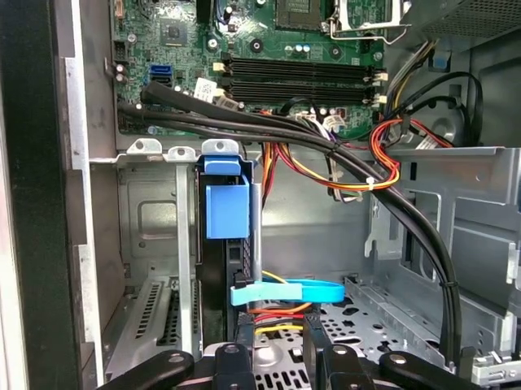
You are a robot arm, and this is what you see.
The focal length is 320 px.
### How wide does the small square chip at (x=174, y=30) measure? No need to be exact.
22 millimetres

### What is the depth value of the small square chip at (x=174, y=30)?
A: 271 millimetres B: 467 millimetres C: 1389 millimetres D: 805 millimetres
A

